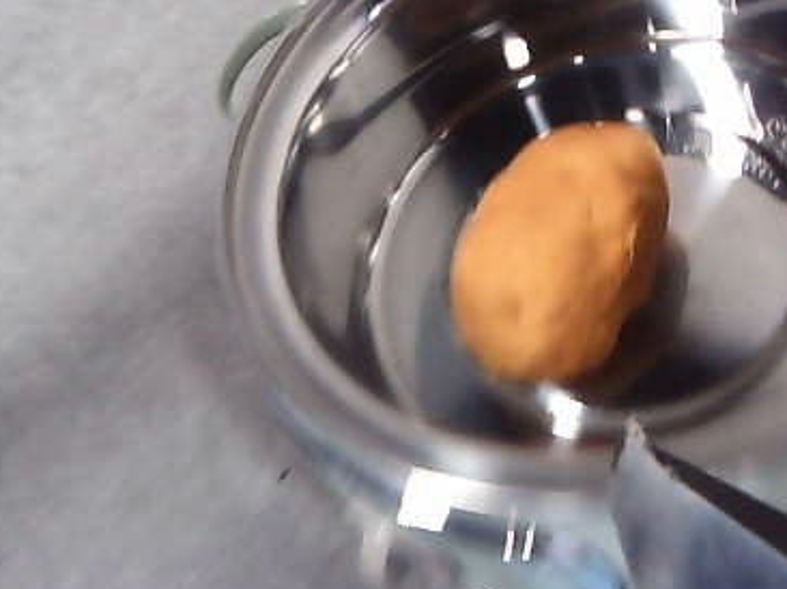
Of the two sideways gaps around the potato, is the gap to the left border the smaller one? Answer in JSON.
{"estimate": "no"}
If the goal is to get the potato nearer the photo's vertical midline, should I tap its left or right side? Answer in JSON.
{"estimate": "right"}
